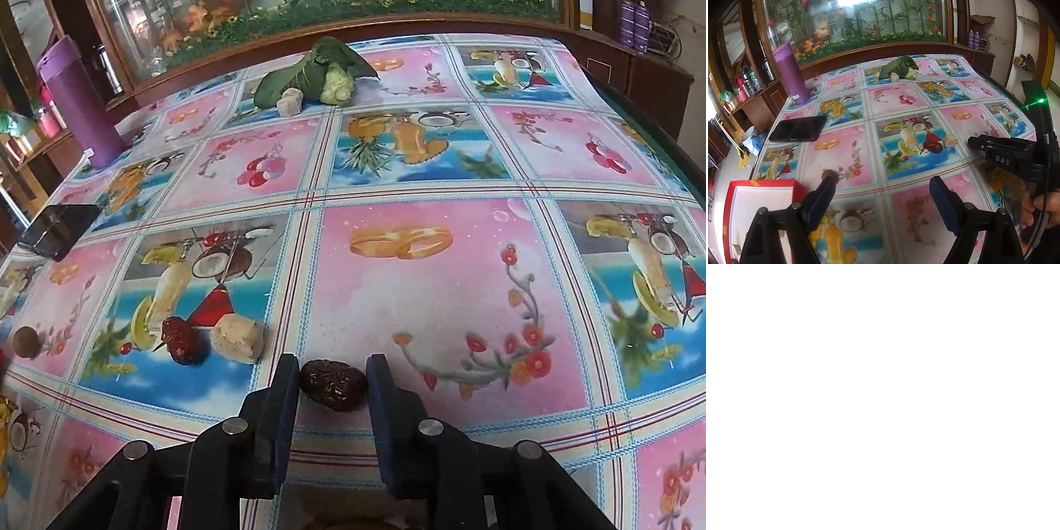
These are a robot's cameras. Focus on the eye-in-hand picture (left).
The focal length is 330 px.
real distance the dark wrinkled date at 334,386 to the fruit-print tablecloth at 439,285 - 0.07 m
